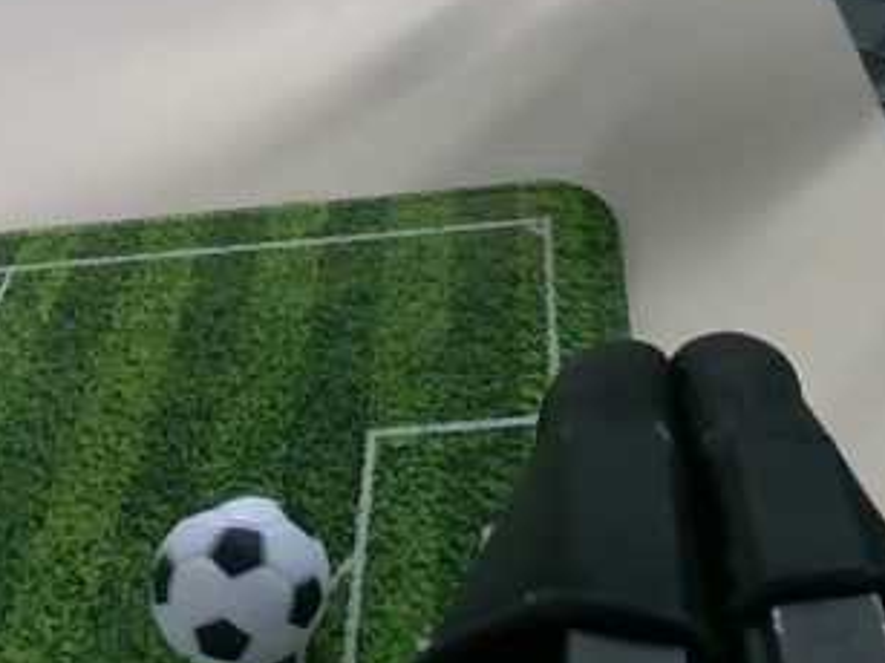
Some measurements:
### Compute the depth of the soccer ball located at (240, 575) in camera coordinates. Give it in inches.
6.0 in

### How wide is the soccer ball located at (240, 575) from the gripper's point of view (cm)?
2.4 cm

